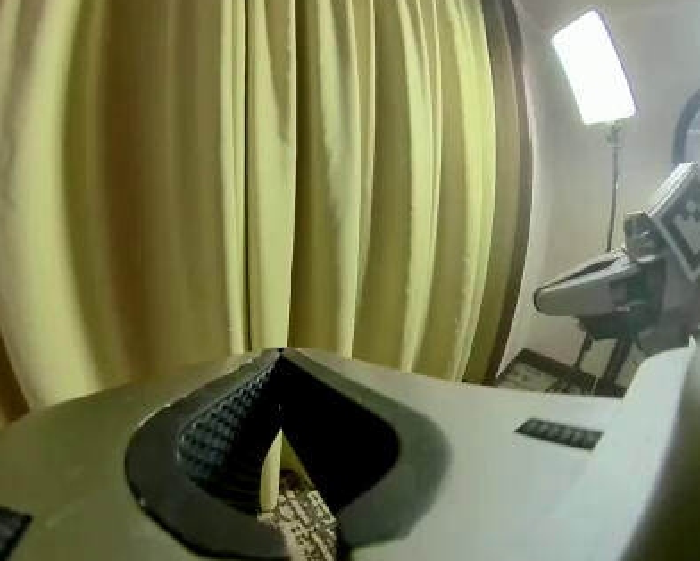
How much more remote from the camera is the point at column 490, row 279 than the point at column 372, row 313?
Approximately 39.7 cm.
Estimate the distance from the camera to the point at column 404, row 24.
It's 64.1 cm away.
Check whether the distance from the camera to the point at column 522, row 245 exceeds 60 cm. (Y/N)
Y.
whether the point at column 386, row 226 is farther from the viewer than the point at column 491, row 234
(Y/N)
N.
